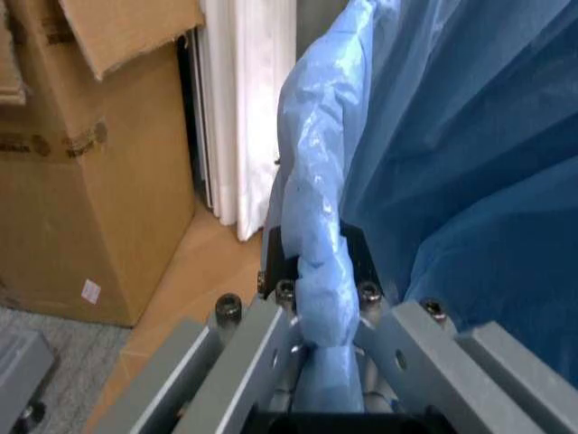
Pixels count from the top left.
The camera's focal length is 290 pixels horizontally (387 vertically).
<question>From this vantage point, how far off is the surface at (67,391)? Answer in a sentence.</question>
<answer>The surface at (67,391) sits about 52.0 cm away.</answer>
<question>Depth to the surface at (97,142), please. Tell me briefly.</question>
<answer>Around 46.1 cm.</answer>
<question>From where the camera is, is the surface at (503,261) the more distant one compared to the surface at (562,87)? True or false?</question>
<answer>true</answer>
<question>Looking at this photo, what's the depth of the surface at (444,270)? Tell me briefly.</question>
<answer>About 23.4 cm.</answer>
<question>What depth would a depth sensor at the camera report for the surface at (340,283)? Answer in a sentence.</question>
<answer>I'd say 9.4 cm.</answer>
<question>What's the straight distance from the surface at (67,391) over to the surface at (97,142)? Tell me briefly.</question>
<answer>Close to 34.1 cm.</answer>
